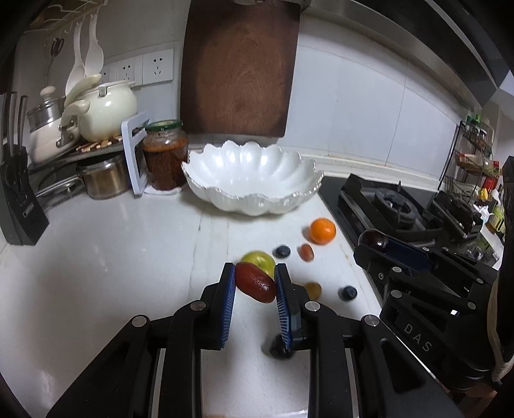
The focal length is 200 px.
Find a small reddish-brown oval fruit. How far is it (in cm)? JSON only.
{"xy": [252, 280], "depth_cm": 11.0}
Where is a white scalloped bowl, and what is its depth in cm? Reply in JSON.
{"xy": [250, 179], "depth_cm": 46.3}
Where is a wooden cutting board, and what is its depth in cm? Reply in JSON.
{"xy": [240, 51], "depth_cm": 33.6}
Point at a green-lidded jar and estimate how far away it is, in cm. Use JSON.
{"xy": [164, 142], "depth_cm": 34.3}
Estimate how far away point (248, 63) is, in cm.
35.8
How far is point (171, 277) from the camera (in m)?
0.24
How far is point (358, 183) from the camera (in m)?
0.41
